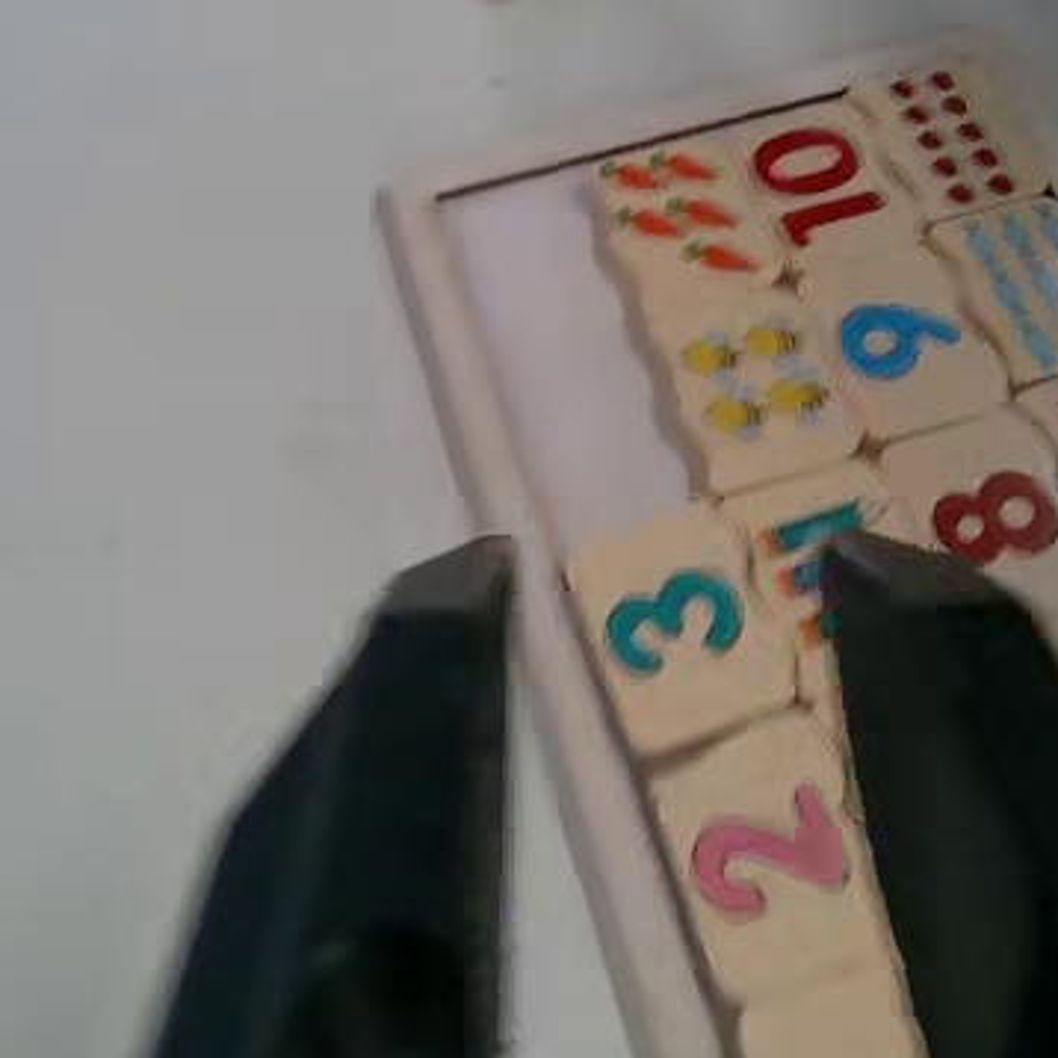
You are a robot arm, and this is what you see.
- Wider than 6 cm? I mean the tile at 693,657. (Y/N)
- N.
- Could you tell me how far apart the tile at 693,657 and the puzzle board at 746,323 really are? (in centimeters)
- 6.3 cm.
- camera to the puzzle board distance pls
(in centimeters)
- 21.0 cm.
